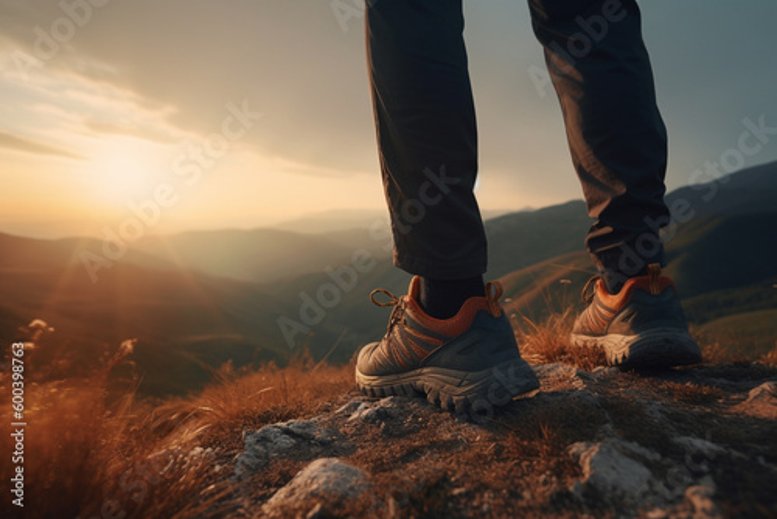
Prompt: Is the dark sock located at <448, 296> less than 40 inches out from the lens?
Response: Yes.

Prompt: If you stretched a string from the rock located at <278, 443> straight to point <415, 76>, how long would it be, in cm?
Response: Around 48.4 centimeters.

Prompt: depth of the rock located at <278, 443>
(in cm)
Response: Around 61.7 centimeters.

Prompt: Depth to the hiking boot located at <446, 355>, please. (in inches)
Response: Around 25.2 inches.

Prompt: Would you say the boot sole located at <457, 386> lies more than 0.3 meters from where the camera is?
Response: Yes.

